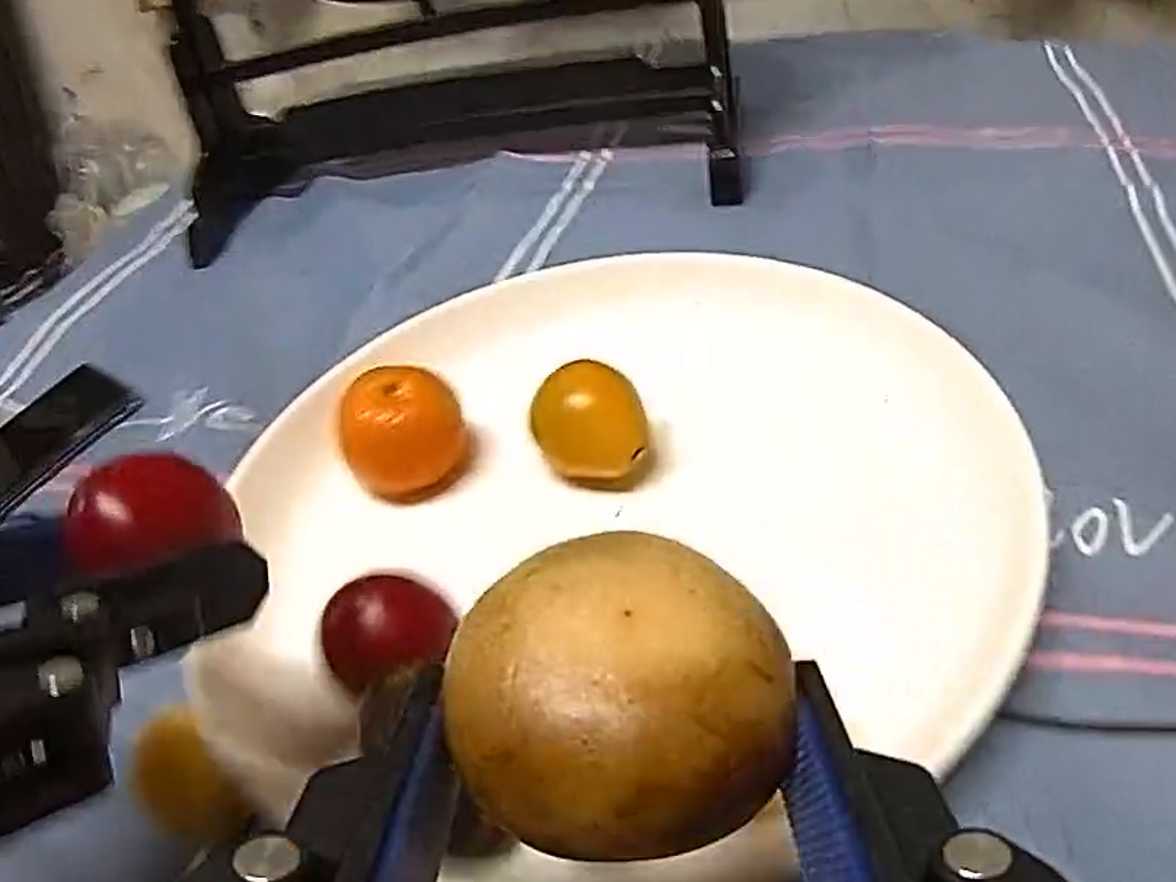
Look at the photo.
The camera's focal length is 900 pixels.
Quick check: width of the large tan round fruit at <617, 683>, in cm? 4.3
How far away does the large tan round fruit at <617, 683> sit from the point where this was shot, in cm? 9.7
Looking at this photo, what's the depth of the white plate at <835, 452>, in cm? 28.5
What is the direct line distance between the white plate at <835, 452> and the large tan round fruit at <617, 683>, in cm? 20.2
